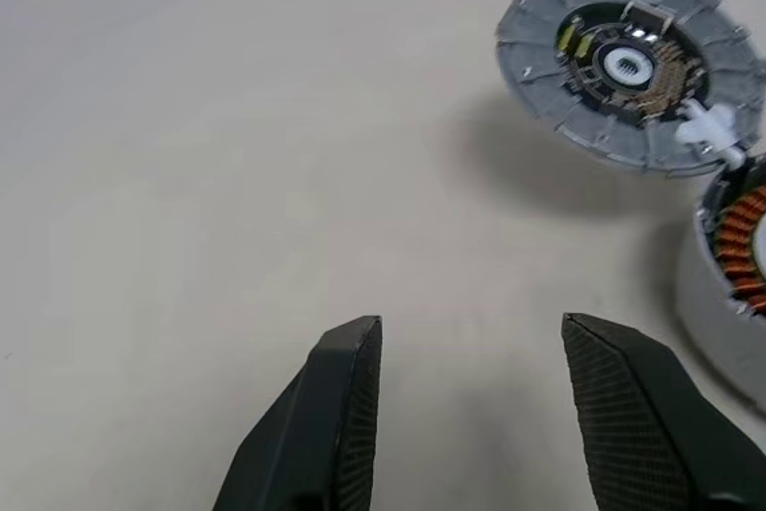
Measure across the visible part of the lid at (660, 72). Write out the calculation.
True span ~ 8.5 cm
Endpoints: (497, 31), (764, 99)
Span in pixels = sqrt((764 - 497)**2 + (99 - 31)**2) = 276 px
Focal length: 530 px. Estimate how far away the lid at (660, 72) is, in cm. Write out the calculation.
Depth = focal length * true span / span in pixels = 530 * 8.5 / 276 = 16.3 cm
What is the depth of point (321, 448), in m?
0.063
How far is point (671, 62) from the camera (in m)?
0.169
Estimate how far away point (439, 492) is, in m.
0.114
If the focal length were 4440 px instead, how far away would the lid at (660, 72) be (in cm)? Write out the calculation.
Depth = focal length * true span / span in pixels = 4440 * 8.5 / 276 = 136.7 cm
